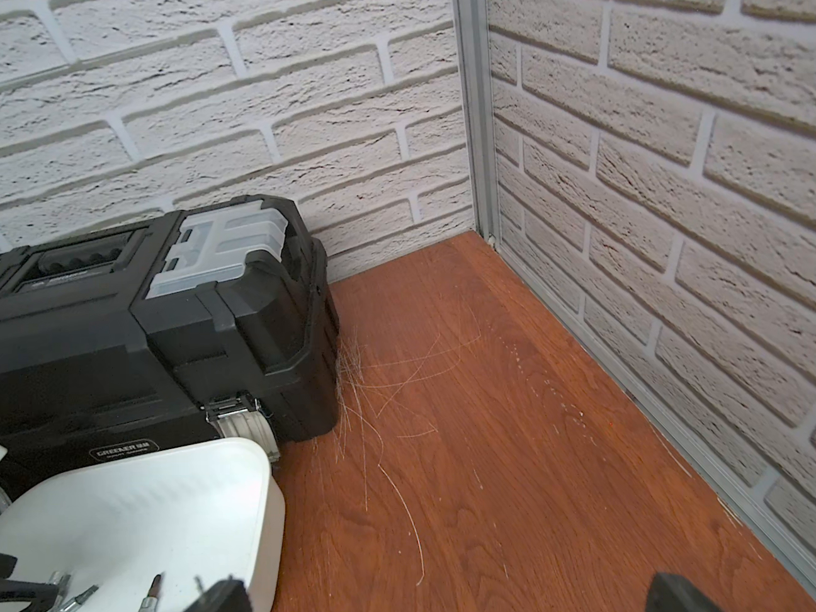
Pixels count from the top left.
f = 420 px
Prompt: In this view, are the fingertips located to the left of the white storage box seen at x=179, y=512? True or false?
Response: false

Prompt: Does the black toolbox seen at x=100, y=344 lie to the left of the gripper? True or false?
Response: true

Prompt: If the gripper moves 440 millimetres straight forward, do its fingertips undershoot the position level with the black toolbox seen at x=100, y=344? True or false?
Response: false

